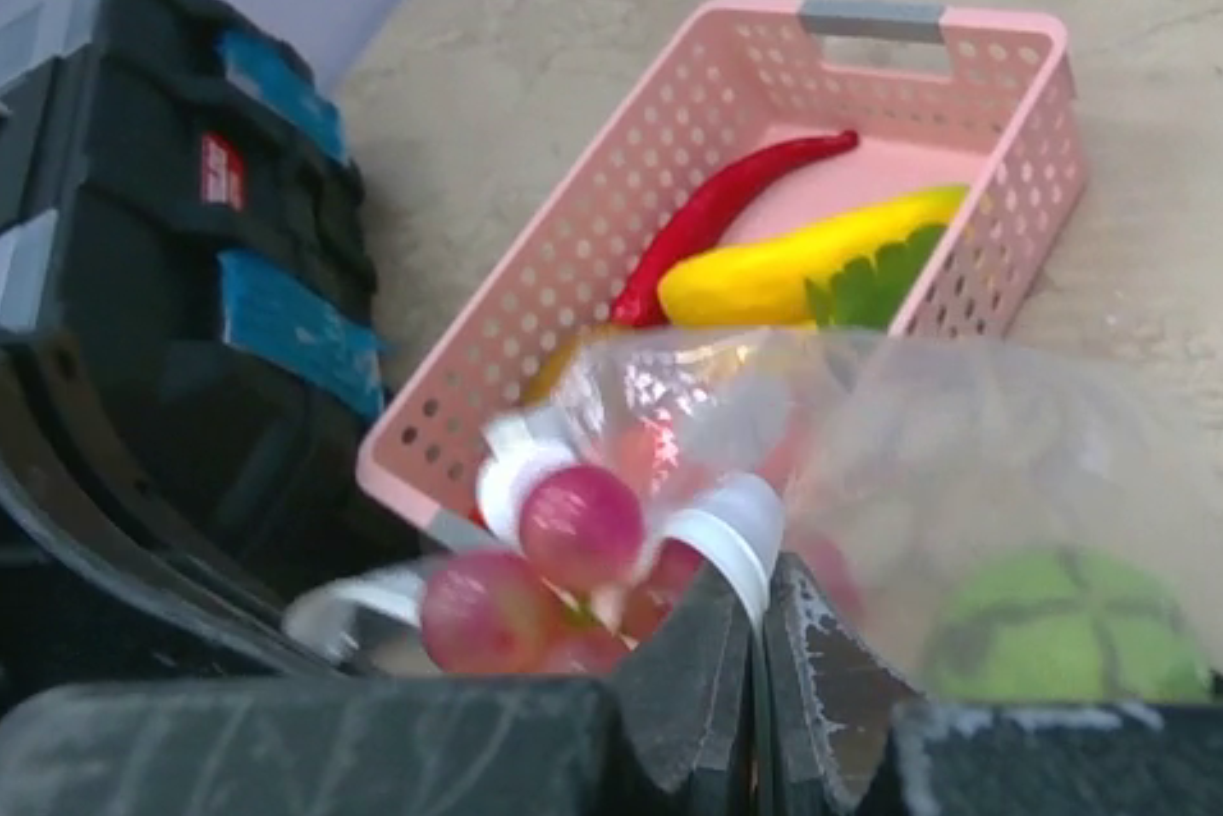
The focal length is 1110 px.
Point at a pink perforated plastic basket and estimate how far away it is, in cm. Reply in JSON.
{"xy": [525, 298], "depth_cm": 51.8}
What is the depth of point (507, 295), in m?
0.511
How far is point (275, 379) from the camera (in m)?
0.449
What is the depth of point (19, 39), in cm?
59.9
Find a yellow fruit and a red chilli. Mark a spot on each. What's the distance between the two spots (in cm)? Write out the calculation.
Yellow fruit: at (799, 272), depth ≈ 45.2 cm
Red chilli: at (720, 213), depth ≈ 57.4 cm
Difference across the image ≈ 5.0 cm
Depth difference = 57.4 − 45.2 = 12.2 cm
Distance = √(difference across the image² + depth difference²) = √(5.0² + 12.2²) = 13.2 cm
